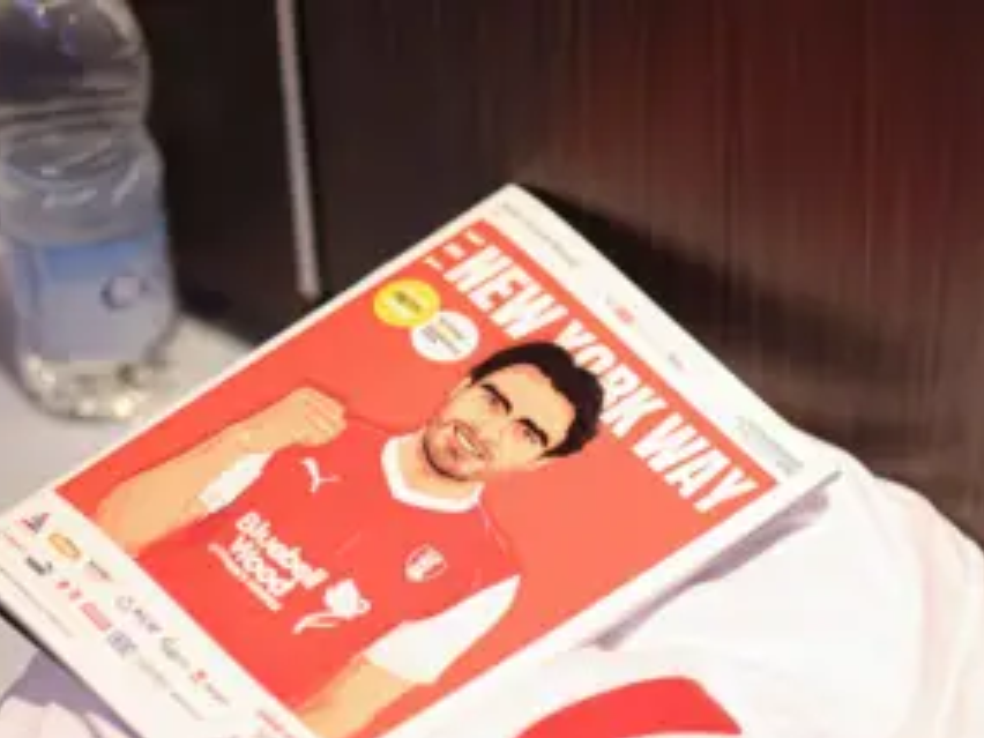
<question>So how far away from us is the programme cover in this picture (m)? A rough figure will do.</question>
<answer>1.3 m</answer>
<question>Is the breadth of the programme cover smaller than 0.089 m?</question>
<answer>nope</answer>
